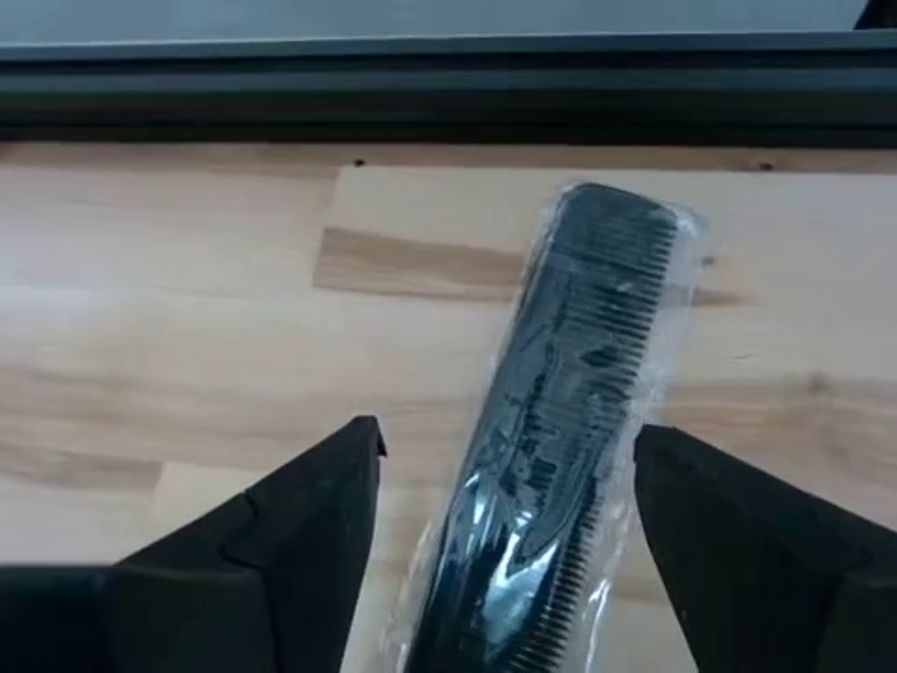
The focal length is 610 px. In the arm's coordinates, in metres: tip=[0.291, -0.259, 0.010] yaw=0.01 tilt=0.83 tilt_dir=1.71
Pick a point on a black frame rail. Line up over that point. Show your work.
Black frame rail: pixel (873, 86)
Where the gripper would land: (512, 472)
Gap right in the picture ≈ 0.093 m
Gap up in the picture ≈ 0.090 m
Picture right, in the arm's axes = (cos(yaw), sin(yaw)) = (cos(0.01), sin(0.01)) = (1.000, 0.010)
Picture up, in the arm's axes = (-sin(yaw), cos(yaw)) = (-0.010, 1.000)
Move = gap right × picture right + gap up × picture up = 0.093 × (1.000, 0.010) + 0.090 × (-0.010, 1.000) = (0.092, 0.091) m
Target = tip + move = (0.291, -0.259) + (0.092, 0.091) = (0.383, -0.168) m
Distance to move = √(0.092² + 0.091²) = 0.129 m
Lined up before moving (within 0.02 m)? 0.129 ≥ 0.02, so no
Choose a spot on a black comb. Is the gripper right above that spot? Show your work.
Black comb: pixel (505, 601)
Where the gripper would land: (512, 472)
Gap right in the picture ≈ -0.002 m
Gap up in the picture ≈ -0.025 m
Picture right, in the arm's axes = (cos(yaw), sin(yaw)) = (cos(0.01), sin(0.01)) = (1.000, 0.010)
Picture up, in the arm's axes = (-sin(yaw), cos(yaw)) = (-0.010, 1.000)
Move = gap right × picture right + gap up × picture up = -0.002 × (1.000, 0.010) + (-0.025) × (-0.010, 1.000) = (-0.002, -0.025) m
Target = tip + move = (0.291, -0.259) + (-0.002, -0.025) = (0.289, -0.284) m
Distance to move = √((-0.002)² + (-0.025)²) = 0.025 m
Lined up (within 0.02 m)? 0.025 ≥ 0.02, so no
